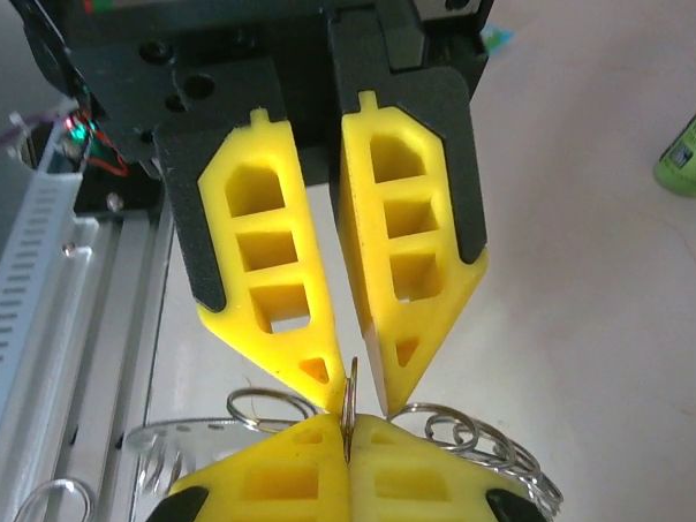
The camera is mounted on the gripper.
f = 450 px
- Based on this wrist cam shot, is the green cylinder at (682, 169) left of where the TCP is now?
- No
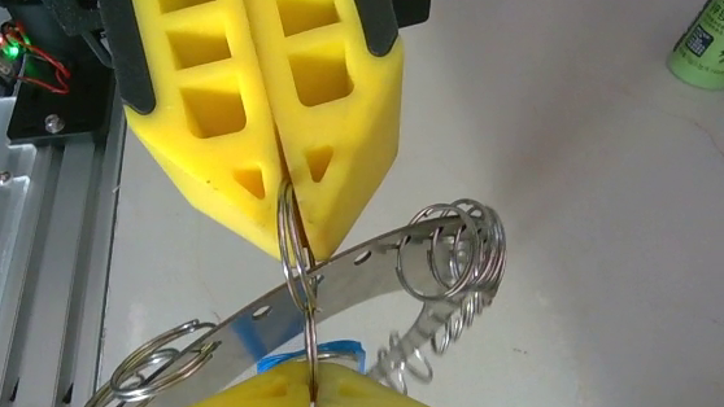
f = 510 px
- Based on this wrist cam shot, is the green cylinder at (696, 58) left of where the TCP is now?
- No
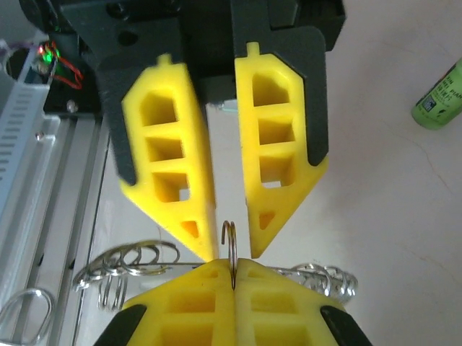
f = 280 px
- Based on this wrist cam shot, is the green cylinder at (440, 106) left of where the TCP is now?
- No
